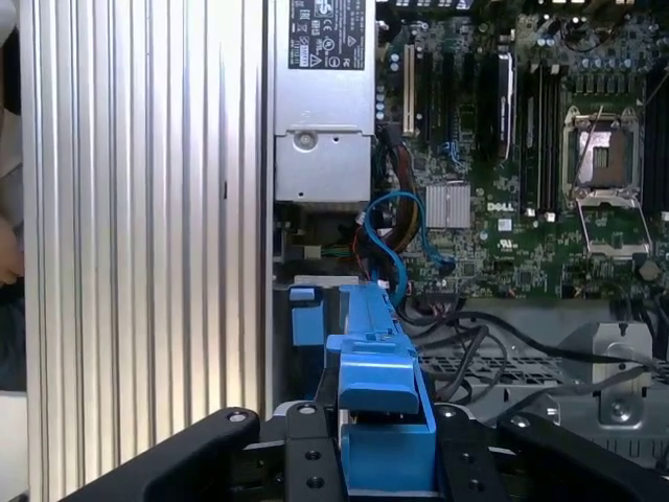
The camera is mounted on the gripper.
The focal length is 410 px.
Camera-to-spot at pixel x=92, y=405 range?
17.8 inches
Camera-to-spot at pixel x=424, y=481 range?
3.9 inches
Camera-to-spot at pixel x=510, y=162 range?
16.2 inches
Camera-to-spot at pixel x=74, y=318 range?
17.8 inches
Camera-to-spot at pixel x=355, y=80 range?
10.6 inches
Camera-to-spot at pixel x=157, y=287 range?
17.5 inches
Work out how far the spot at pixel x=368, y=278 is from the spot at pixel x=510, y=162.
7.6 inches
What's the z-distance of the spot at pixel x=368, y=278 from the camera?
14.1 inches
